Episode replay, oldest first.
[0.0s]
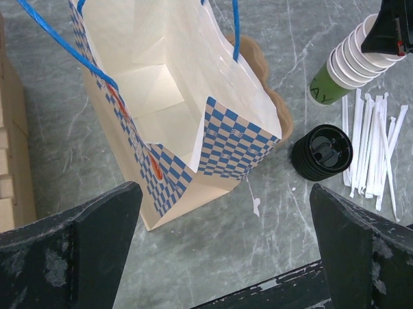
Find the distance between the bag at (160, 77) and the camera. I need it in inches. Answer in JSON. {"estimate_in": 22.1}
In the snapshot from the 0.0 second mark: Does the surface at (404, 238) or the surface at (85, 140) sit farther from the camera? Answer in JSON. {"estimate": "surface at (85, 140)"}
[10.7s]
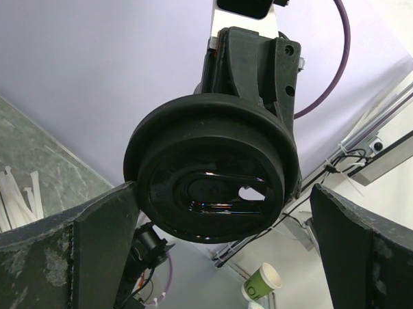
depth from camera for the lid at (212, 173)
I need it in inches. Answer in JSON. {"estimate_in": 5.1}
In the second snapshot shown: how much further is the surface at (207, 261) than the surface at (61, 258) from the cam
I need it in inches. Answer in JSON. {"estimate_in": 34.3}
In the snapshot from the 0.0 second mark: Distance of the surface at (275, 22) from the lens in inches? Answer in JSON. {"estimate_in": 26.4}
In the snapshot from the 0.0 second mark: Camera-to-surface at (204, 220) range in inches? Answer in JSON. {"estimate_in": 19.5}
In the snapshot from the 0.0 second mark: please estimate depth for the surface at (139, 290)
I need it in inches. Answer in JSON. {"estimate_in": 17.6}
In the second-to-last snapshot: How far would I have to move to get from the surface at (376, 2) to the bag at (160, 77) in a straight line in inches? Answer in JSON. {"estimate_in": 26.1}
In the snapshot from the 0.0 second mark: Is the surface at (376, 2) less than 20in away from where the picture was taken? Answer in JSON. {"estimate": false}
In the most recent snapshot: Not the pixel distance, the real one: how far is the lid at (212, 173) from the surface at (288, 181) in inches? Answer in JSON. {"estimate_in": 1.6}
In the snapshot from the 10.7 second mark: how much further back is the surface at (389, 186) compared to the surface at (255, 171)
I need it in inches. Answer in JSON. {"estimate_in": 31.1}
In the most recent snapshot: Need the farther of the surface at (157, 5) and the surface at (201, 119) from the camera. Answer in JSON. {"estimate": "surface at (157, 5)"}
